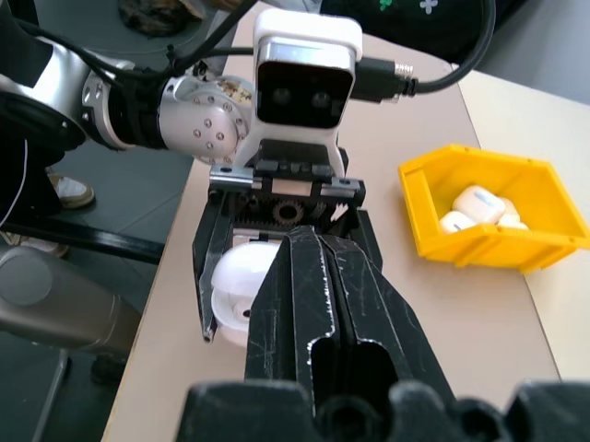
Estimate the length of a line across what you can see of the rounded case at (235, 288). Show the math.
Real span ≈ 3.6 cm
Endpoints: (221, 334), (251, 242)
Span in pixels = √((251 − 221)² + (334 − 242)²) = 97 px
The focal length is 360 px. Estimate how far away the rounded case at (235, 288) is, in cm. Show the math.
Depth = focal length × real span ÷ span in pixels = 360 × 3.6 ÷ 97 = 13.4 cm
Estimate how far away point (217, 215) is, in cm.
16.2
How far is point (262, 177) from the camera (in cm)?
16.2
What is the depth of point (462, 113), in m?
0.58
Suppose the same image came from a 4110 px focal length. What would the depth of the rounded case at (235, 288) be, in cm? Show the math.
Depth = focal length × real span ÷ span in pixels = 4110 × 3.6 ÷ 97 = 152.5 cm
